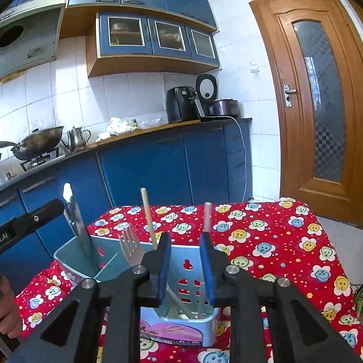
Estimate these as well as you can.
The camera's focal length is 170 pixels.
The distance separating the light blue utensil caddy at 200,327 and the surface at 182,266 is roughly 7 cm.
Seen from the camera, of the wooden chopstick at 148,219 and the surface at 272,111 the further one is the surface at 272,111.
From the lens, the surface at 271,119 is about 120 cm away.
